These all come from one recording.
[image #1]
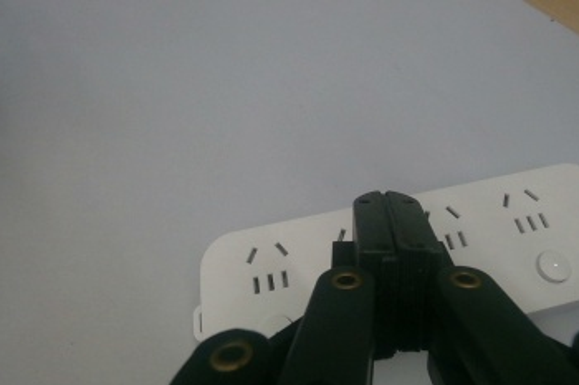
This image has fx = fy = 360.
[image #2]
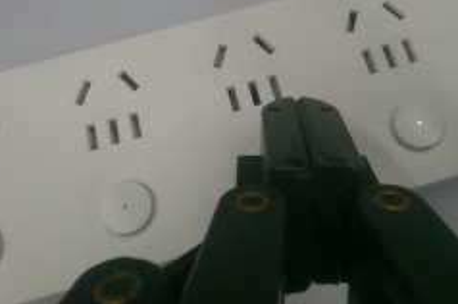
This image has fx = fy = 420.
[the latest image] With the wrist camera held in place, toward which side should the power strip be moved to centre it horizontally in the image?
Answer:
right
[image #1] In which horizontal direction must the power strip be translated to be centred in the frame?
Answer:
left
